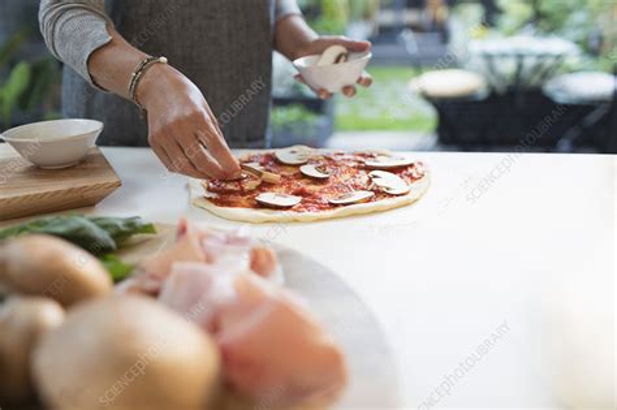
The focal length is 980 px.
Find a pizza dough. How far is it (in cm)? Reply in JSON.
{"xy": [303, 215], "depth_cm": 116.7}
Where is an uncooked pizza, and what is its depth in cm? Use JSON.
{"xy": [314, 185], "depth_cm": 126.7}
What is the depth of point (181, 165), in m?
1.185
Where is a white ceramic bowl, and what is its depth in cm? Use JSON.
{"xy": [332, 72], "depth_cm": 132.2}
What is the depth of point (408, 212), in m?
1.190
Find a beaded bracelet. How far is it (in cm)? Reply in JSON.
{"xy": [139, 77], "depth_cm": 122.1}
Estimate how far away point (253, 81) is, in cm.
147.7
